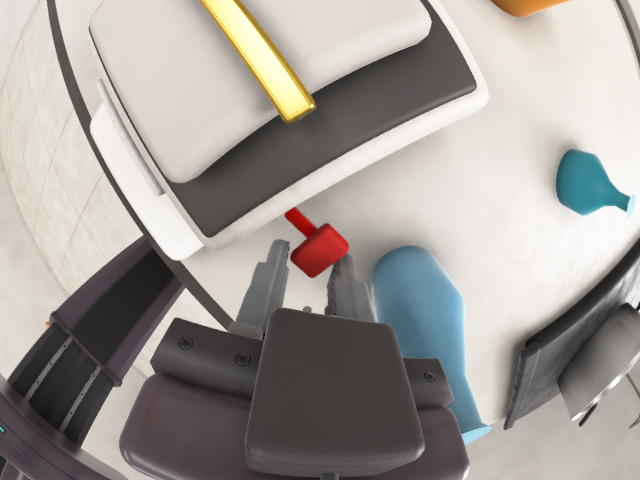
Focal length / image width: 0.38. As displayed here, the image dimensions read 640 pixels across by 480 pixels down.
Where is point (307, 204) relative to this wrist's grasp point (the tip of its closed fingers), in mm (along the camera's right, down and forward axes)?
(-3, -45, 40)

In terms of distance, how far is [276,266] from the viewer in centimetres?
12.1

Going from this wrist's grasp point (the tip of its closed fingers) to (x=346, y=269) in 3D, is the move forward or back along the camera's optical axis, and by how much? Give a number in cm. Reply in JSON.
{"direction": "back", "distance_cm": 2.2}

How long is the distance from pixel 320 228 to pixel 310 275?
3.0 cm

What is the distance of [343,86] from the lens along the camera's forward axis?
0.074 m

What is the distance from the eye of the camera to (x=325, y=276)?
227 millimetres

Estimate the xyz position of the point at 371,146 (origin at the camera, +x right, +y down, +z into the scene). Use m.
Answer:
(0.020, -0.036, 0.086)

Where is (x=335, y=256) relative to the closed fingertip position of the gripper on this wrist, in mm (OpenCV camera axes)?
(16, -6, -18)

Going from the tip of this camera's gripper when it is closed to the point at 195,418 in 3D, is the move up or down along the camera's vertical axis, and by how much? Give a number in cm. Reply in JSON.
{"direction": "down", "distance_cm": 2.5}

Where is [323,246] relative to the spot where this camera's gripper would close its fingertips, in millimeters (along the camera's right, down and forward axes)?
(9, -12, -21)

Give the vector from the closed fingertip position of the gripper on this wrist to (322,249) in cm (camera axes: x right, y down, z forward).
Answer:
(0.8, -1.1, -2.0)

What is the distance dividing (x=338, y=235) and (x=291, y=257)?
3.1 cm

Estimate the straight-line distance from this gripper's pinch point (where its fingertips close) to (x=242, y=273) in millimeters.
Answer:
104

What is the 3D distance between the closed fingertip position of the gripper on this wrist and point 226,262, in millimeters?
111

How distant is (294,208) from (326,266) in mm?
39

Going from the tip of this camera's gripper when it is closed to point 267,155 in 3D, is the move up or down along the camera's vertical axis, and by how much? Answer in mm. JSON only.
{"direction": "up", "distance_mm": 48}

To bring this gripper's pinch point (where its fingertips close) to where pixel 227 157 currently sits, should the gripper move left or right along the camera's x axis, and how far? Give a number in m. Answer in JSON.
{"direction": "left", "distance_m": 0.030}

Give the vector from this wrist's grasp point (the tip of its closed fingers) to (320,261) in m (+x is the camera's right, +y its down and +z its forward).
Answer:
(0.007, -0.003, -0.016)

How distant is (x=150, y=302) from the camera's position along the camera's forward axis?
58.0 centimetres

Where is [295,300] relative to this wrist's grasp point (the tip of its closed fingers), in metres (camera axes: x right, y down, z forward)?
(-0.018, 0.047, 0.086)
